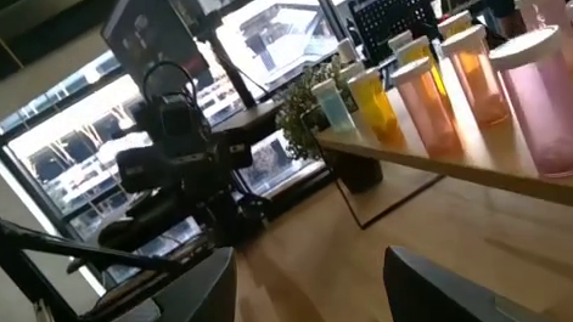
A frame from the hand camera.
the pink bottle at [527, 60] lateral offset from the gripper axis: 98 mm right
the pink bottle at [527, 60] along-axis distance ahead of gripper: 86 mm
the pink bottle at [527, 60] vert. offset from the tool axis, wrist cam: 51 mm up
